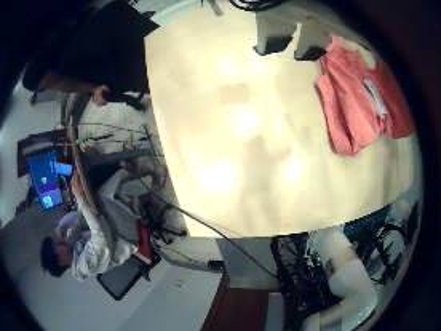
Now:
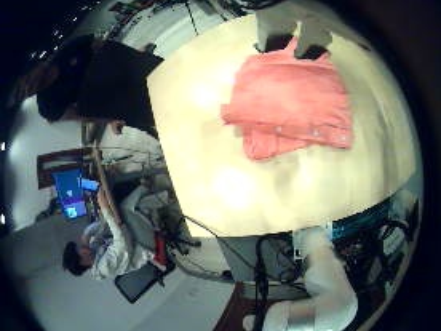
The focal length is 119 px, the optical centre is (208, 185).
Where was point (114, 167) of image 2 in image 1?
[93, 148]
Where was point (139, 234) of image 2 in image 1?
[119, 224]
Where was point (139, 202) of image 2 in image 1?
[119, 188]
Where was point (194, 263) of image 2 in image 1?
[178, 252]
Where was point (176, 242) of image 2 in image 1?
[160, 232]
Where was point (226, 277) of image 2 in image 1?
[212, 266]
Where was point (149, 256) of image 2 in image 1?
[132, 250]
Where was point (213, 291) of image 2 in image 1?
[200, 281]
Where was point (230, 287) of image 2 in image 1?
[217, 276]
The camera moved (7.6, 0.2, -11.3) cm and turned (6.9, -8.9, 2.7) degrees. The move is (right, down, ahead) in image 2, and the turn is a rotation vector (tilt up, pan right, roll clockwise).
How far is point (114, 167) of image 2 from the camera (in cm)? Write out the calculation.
Match in image 1: (93, 148)
Lens distortion: too large to triangulate
Depth by eye ≈ 200.8 cm
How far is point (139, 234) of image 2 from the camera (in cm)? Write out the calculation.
Match in image 1: (119, 224)
Lens distortion: too large to triangulate
Depth by eye ≈ 90.8 cm
